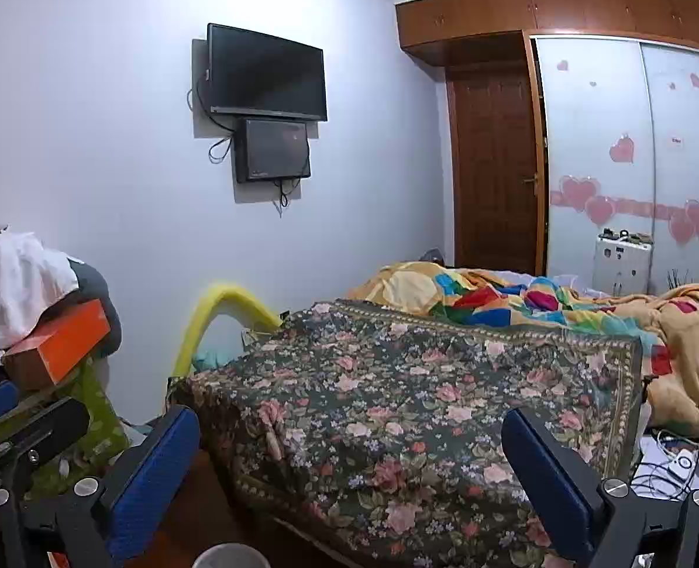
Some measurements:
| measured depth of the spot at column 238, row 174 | 146 cm |
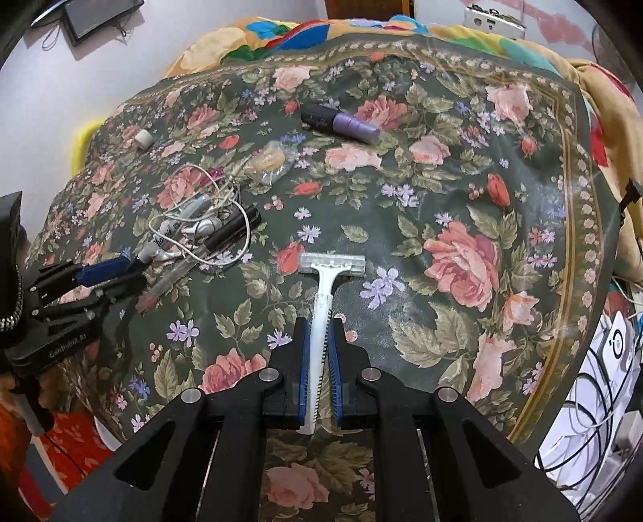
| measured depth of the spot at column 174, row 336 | 15 cm |
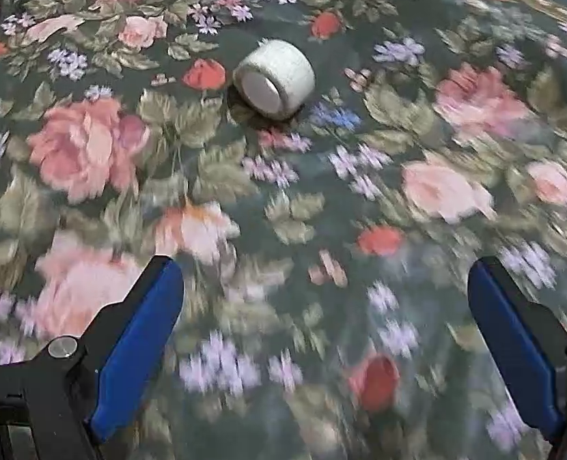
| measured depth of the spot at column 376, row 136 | 21 cm |
